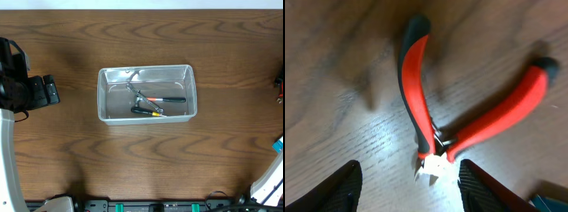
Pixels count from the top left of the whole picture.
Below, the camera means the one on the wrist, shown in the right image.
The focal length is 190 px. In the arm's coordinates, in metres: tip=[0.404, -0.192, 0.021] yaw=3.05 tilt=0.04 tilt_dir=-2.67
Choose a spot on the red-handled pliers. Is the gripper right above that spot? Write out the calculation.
Red-handled pliers: at (417, 95)
Where the gripper would land: (405, 138)
Error right in the picture ≈ 0.006 m
Error up in the picture ≈ 0.035 m
Picture right, in the arm's axes = (cos(yaw), sin(yaw)) = (cos(3.05), sin(3.05)) = (-0.996, 0.091)
Picture up, in the arm's axes = (-sin(yaw), cos(yaw)) = (-0.091, -0.996)
Move = error right × picture right + error up × picture up = 0.006 × (-0.996, 0.091) + 0.035 × (-0.091, -0.996) = (-0.009, -0.034) m
New position = tip + move = (0.404, -0.192) + (-0.009, -0.034) = (0.395, -0.226) m
Distance to move = √((-0.009)² + (-0.034)²) = 0.035 m
Lined up (within 0.02 m)? 0.035 ≥ 0.02, so no
